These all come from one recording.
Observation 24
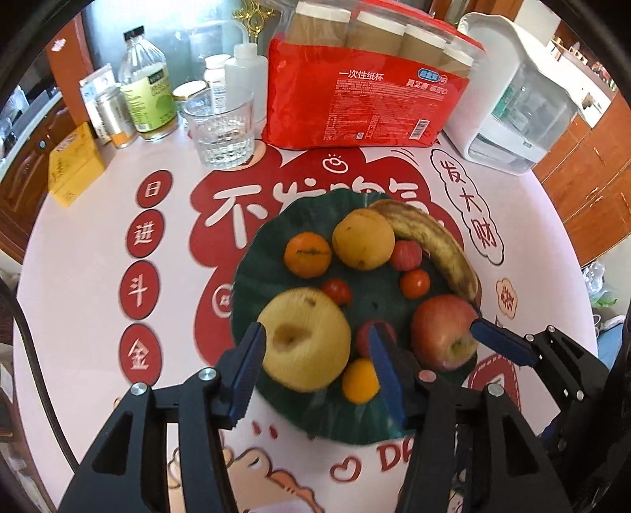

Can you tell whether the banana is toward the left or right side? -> right
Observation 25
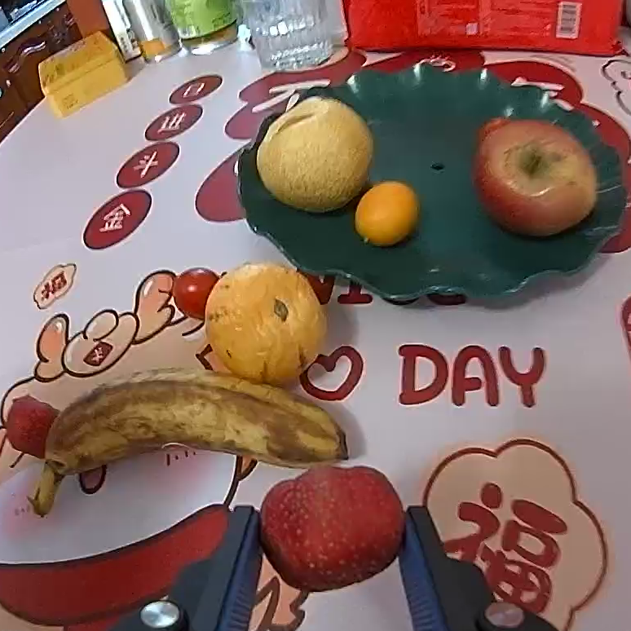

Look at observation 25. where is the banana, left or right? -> left
